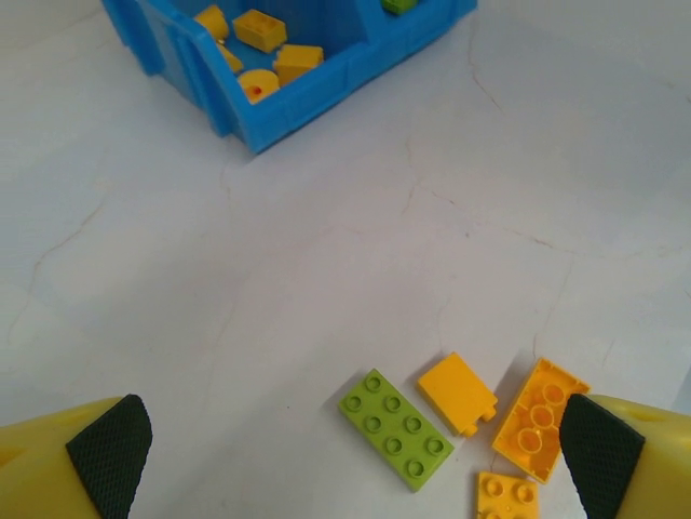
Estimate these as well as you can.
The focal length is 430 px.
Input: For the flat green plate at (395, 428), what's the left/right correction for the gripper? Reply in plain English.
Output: Estimate: 0.026 m right.
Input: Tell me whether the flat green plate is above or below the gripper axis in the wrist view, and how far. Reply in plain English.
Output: 0.117 m down in the tool frame.
